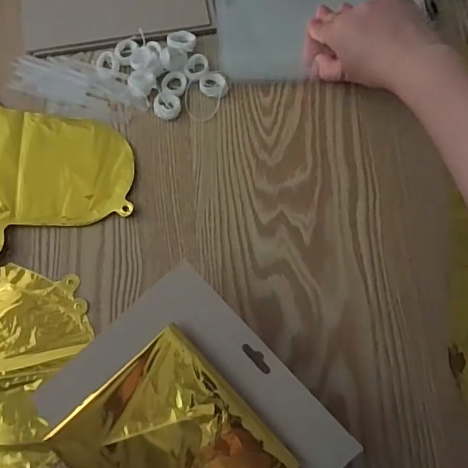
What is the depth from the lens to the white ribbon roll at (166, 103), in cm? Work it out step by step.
Edges: (166, 89), (166, 120)
Real size parallel to the image plane ≈ 3.1 cm
Size in the image = 120 − 89 = 31 px
Focal length ≈ 460 px
Depth = focal length × real size ÷ size in the image = 460 × 3.1 ÷ 31 = 46.0 cm
